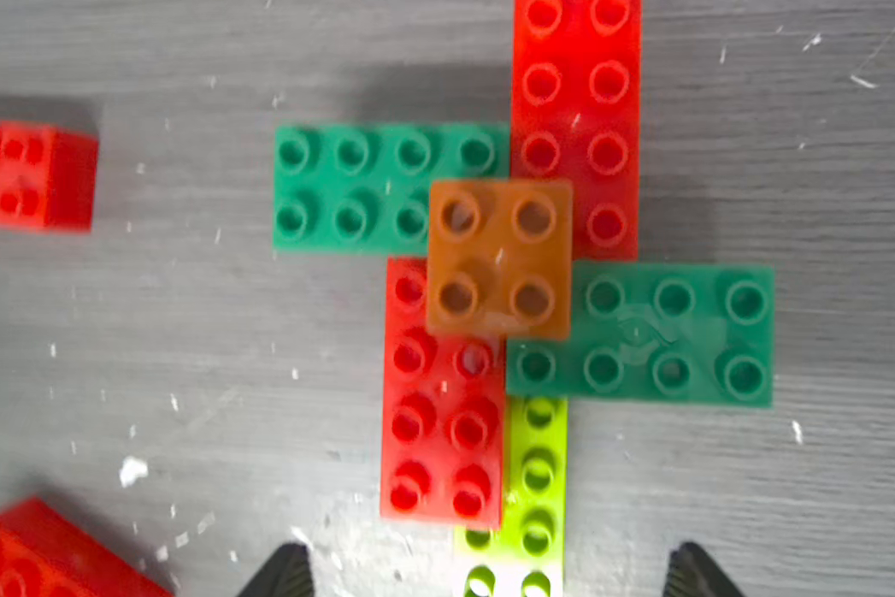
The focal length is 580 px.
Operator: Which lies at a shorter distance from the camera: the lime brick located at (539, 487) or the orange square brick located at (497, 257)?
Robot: That would be the orange square brick.
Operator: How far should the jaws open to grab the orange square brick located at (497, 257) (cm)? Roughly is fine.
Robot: About 3 cm.
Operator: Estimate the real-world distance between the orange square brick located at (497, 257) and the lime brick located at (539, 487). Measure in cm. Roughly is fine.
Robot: Around 7 cm.
